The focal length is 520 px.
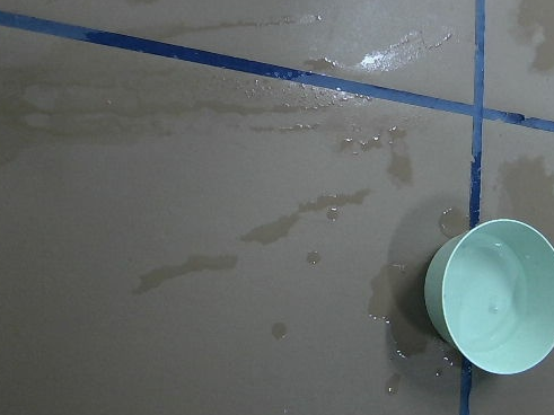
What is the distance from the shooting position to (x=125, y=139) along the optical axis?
0.37m

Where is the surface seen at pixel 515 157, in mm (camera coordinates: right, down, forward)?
(217, -46, 466)

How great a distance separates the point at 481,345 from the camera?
1.415ft

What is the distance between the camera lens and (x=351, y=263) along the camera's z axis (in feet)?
1.36

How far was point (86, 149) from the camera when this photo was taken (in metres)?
0.37

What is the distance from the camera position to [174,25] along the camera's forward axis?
15.27 inches

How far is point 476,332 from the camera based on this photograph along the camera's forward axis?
17.13 inches

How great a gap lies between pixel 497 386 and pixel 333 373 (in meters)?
0.15

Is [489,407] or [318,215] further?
[489,407]

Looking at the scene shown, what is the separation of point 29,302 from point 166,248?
92 mm

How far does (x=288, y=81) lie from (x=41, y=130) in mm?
180

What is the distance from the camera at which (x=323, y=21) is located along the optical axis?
421 millimetres

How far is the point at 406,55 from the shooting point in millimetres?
441

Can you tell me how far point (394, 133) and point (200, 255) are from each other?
188mm

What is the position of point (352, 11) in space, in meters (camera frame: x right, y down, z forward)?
(0.063, -0.163, 0.429)

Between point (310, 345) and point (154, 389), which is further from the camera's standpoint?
point (310, 345)

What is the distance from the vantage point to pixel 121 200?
0.37 meters

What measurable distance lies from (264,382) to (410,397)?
12.3 cm

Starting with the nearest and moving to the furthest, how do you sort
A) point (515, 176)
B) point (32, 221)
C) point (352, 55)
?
point (32, 221) → point (352, 55) → point (515, 176)

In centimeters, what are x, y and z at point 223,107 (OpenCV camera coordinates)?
(-4.0, -7.5, 39.4)

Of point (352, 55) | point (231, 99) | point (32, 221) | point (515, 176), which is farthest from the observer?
point (515, 176)

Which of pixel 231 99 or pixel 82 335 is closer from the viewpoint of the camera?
pixel 82 335

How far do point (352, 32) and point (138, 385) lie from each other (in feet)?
1.03
